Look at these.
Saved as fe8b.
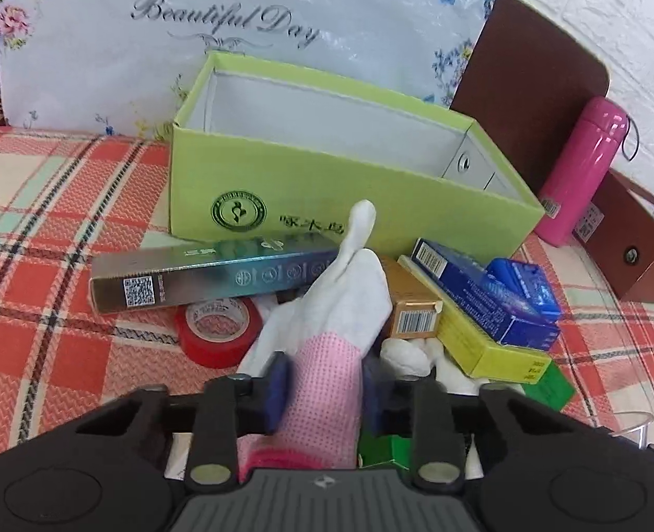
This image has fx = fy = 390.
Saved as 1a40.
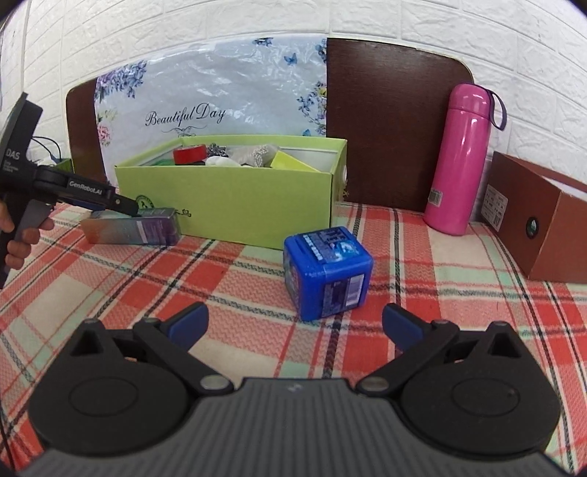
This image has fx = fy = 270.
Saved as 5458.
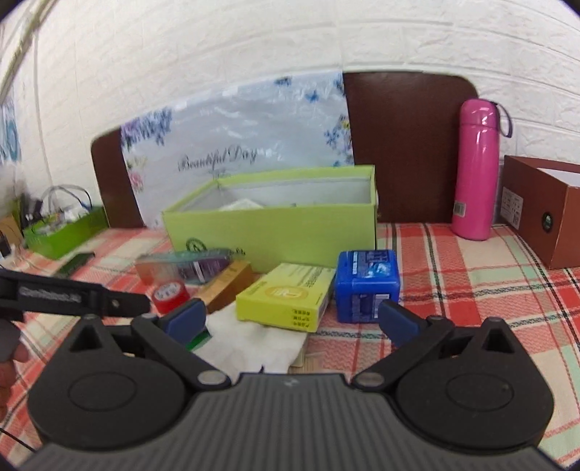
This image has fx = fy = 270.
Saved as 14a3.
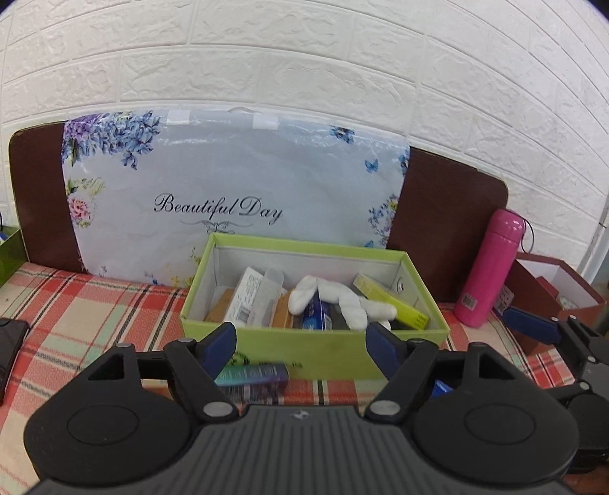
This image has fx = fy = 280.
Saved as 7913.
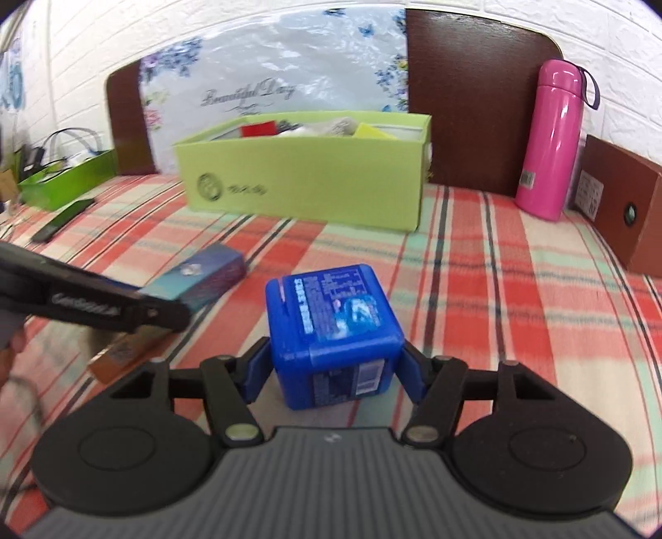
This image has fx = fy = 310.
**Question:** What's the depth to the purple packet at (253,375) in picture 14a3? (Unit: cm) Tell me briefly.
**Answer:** 25.7 cm from the camera.

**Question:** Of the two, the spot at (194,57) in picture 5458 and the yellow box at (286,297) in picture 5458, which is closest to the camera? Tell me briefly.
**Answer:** It looks like the yellow box at (286,297) in picture 5458 is nearer.

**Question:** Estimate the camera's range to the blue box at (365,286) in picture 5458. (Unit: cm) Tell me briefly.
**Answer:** The blue box at (365,286) in picture 5458 sits about 22.1 cm away.

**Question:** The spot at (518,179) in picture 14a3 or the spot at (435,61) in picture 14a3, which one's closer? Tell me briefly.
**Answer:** It's the spot at (435,61) in picture 14a3.

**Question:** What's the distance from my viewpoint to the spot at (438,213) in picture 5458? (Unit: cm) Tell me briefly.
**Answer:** The depth is 39.5 cm.

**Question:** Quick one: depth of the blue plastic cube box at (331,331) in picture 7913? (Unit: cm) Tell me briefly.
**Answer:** 11.5 cm, roughly.

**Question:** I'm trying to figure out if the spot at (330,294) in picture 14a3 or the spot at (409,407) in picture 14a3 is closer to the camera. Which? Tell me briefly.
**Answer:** The spot at (409,407) in picture 14a3 is closer.

